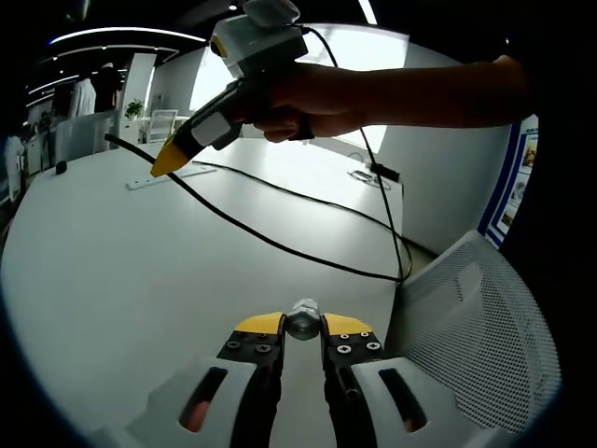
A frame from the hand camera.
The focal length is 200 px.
Find the distance between point [136, 217] and the camera.
Answer: 26.5 cm.
Tell which is farther away: point [314, 350] or point [358, 361].
Answer: Point [314, 350].
How much is the distance from point [314, 350] to point [358, 361]?
Answer: 13.8 cm.
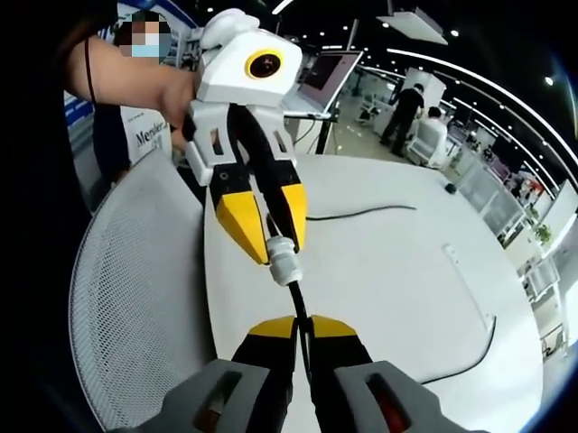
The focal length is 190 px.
Find the distance between point [270, 279] and the camera.
Answer: 28.8 cm.
Tell which is farther away: point [284, 168] or point [299, 171].
Answer: Point [299, 171].
How much is the distance from point [450, 294] to point [392, 148]?
Answer: 336.1 cm.
